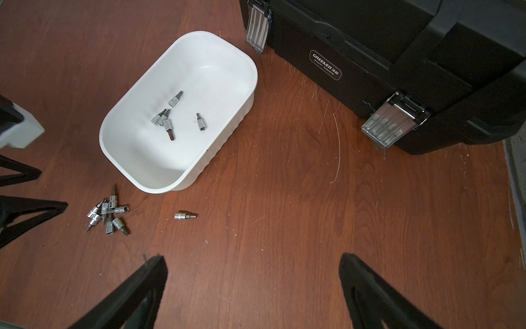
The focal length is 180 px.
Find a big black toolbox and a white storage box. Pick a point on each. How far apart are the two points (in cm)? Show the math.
Big black toolbox: at (399, 56), depth ~ 19.7 cm
White storage box: at (159, 154), depth ~ 32.4 cm
Offset across the image ~ 33.5 cm
Depth offset = 32.4 - 19.7 = 12.7 cm
Straight-line distance = sqrt(offset across the image**2 + depth offset**2) = sqrt(33.5**2 + 12.7**2) = 35.8 cm
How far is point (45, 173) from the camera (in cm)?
33.0
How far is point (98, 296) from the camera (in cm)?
27.5
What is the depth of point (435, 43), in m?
0.17
